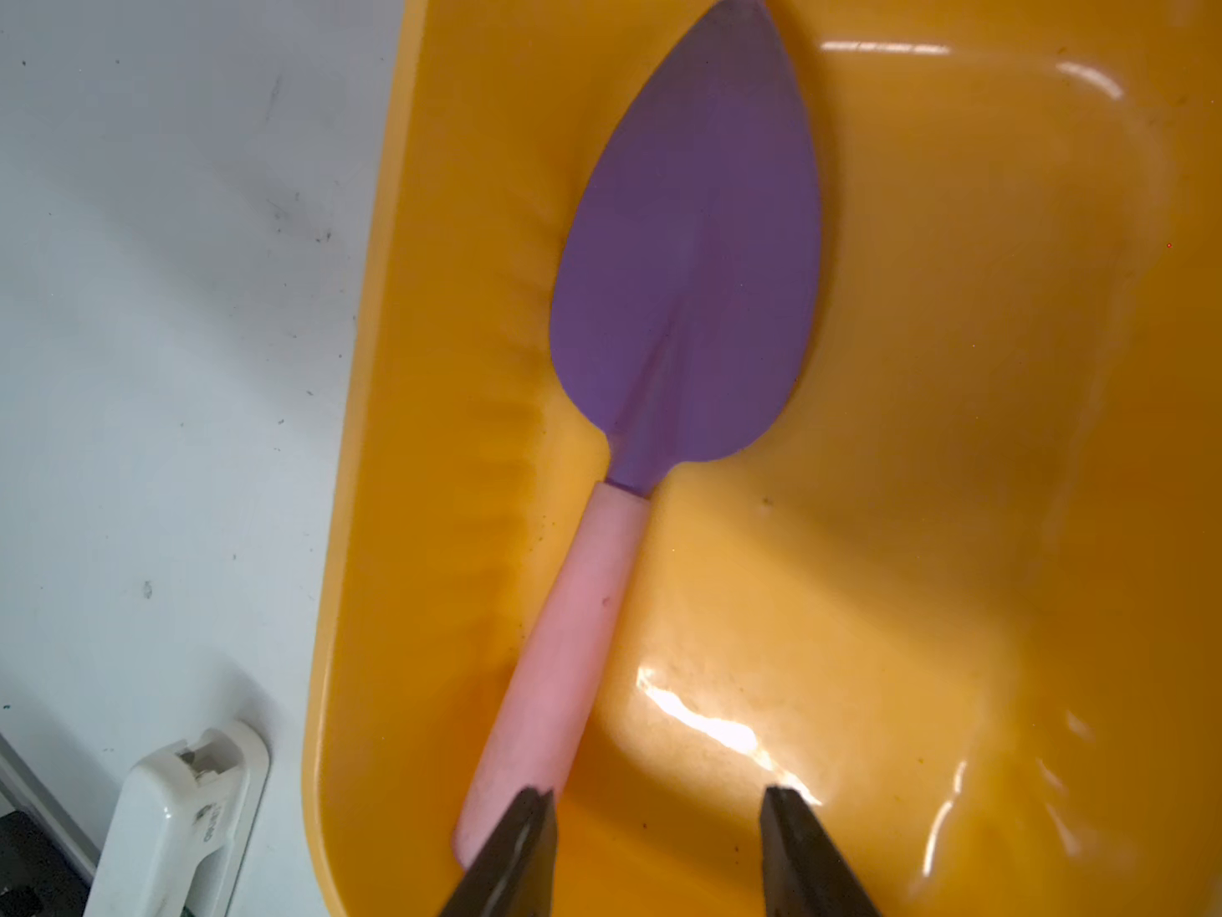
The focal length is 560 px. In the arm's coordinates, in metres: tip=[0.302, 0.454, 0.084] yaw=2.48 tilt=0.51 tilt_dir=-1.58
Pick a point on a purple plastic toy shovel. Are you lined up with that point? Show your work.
Purple plastic toy shovel: pixel (687, 274)
Spot straight below the gripper: (720, 676)
Error right in the image ≈ -0.008 m
Error up in the image ≈ 0.101 m
Image right, in the arm's axes = (cos(yaw), sin(yaw)) = (cos(2.48), sin(2.48)) = (-0.789, 0.614)
Image up, in the arm's axes = (-sin(yaw), cos(yaw)) = (-0.614, -0.789)
Move = error right × image right + error up × image up = -0.008 × (-0.789, 0.614) + 0.101 × (-0.614, -0.789) = (-0.056, -0.085) m
New position = tip + move = (0.302, 0.454) + (-0.056, -0.085) = (0.246, 0.369) m
Length of the move = √((-0.056)² + (-0.085)²) = 0.102 m
Lined up (within 0.02 m)? 0.102 ≥ 0.02, so no
